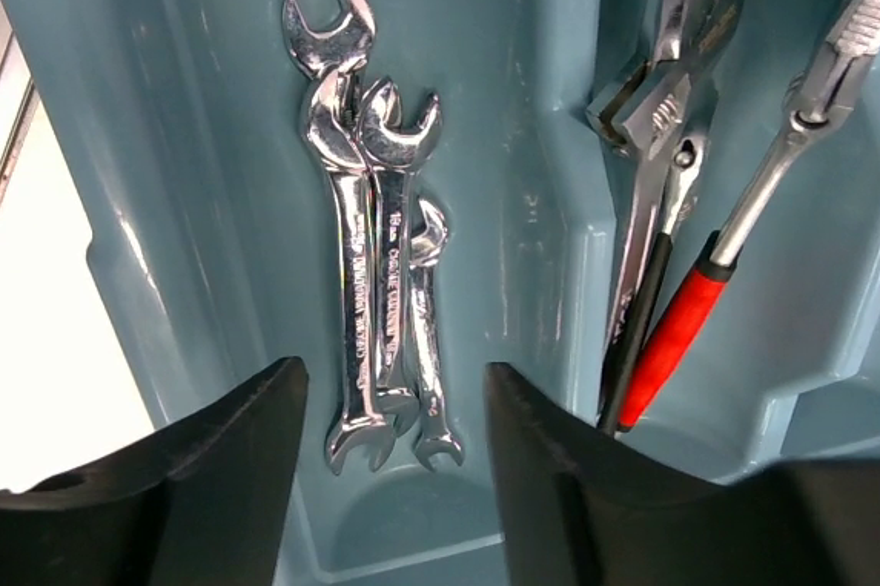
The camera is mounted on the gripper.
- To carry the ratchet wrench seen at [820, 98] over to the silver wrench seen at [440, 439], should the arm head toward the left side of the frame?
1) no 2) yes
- 2
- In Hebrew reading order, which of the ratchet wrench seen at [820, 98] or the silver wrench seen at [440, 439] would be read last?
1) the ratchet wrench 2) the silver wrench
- 2
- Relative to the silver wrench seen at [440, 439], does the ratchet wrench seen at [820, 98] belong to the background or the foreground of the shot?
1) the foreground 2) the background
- 1
